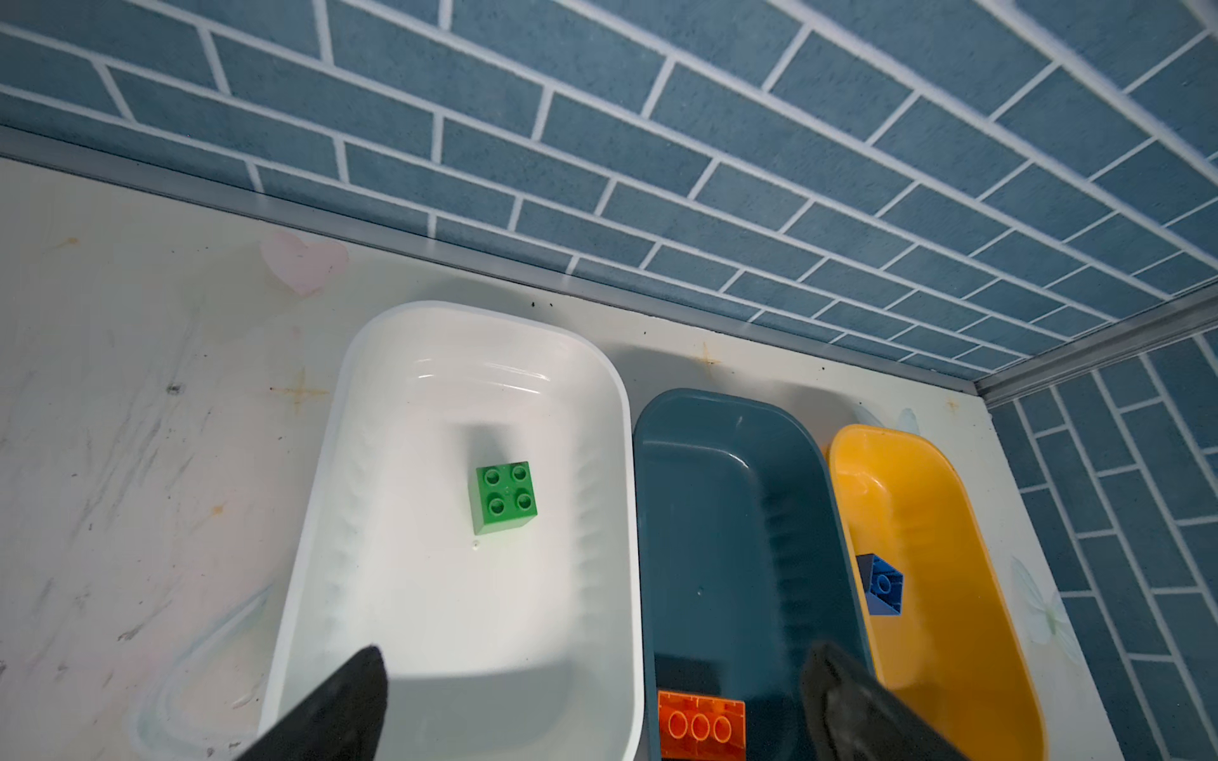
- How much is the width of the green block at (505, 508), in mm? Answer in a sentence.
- To fit around the green block at (505, 508), the fingers should spread 31mm.
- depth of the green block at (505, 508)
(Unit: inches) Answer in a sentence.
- The green block at (505, 508) lies at roughly 9.6in from the camera.
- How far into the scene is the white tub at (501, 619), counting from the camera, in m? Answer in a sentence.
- Relative to the camera, the white tub at (501, 619) sits at a depth of 0.263m.
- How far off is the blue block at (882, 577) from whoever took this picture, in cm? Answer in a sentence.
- The blue block at (882, 577) has a depth from the camera of 33.4cm.
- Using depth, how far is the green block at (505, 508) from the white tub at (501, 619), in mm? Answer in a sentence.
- The straight-line distance between the green block at (505, 508) and the white tub at (501, 619) is 70mm.
